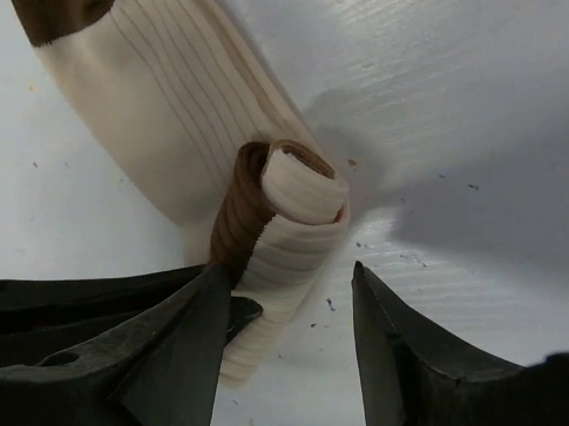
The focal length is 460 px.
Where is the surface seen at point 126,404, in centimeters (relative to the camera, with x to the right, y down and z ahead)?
(-2.3, 2.8, 6.8)

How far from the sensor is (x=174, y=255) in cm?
22.2

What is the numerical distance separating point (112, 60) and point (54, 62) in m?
0.03

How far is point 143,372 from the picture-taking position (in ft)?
0.25

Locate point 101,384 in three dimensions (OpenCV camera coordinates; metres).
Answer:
(-0.024, 0.023, 0.062)

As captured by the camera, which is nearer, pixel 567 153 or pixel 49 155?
pixel 567 153

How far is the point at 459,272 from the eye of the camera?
15.3cm

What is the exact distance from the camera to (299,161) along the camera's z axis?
137 millimetres

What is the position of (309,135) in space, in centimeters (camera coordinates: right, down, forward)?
(0.9, -2.6, 15.8)

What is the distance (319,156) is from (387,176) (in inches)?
0.92

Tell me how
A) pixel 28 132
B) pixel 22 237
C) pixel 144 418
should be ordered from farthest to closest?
pixel 22 237 → pixel 28 132 → pixel 144 418

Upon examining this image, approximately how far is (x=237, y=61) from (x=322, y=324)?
0.360ft

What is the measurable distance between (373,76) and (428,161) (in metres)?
0.03

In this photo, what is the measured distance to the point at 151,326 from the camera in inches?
3.73

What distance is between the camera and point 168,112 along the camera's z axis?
6.63 inches

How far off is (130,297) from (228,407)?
0.14 metres

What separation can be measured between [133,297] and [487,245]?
0.12m

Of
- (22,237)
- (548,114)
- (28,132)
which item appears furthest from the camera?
(22,237)

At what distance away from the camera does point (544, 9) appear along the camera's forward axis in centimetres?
11.1

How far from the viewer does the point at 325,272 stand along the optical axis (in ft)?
0.59

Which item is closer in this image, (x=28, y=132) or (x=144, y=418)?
(x=144, y=418)

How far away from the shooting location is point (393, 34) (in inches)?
5.16

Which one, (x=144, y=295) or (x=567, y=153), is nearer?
(x=567, y=153)
